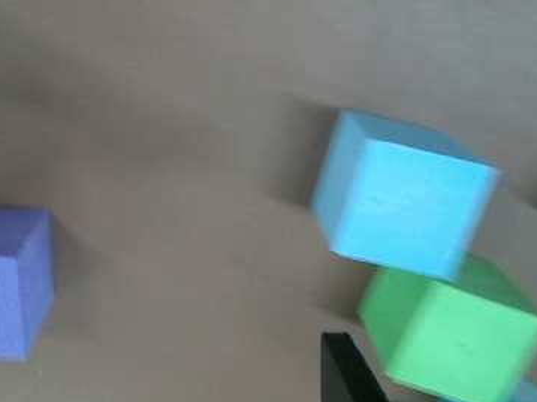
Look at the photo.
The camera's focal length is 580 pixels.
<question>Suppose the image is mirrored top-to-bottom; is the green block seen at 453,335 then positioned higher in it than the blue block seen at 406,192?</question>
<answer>Yes.</answer>
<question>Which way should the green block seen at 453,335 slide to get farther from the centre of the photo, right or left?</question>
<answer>Right.</answer>
